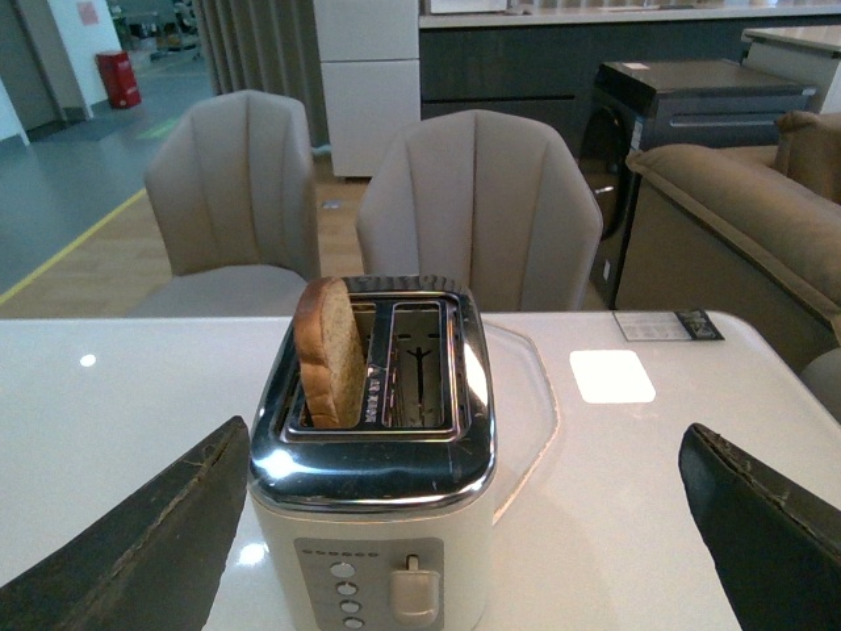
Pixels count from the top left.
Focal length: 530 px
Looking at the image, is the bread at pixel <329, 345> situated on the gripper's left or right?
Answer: Looks like left.
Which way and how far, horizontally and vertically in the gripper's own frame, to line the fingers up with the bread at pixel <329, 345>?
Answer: Go 7.0 cm to the left and 11.9 cm down.
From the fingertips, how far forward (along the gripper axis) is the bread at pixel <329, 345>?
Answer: 21.9 cm or so.
